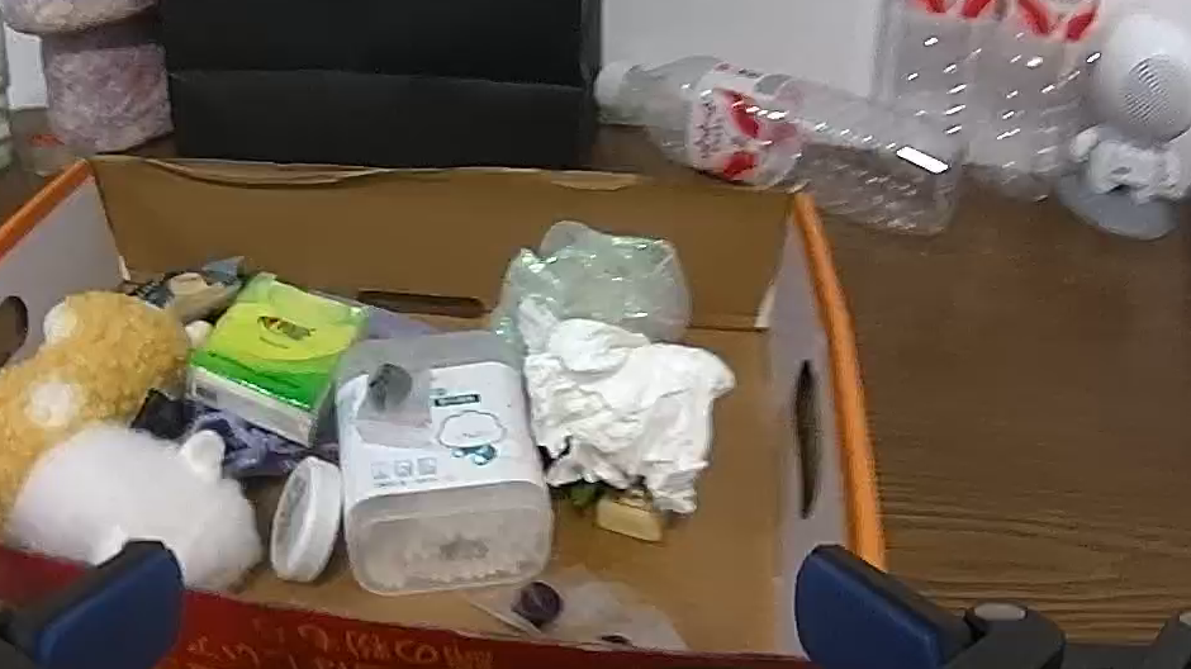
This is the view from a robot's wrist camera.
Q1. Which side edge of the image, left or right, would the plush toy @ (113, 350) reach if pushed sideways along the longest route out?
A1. Right.

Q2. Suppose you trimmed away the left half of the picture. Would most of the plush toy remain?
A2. No.

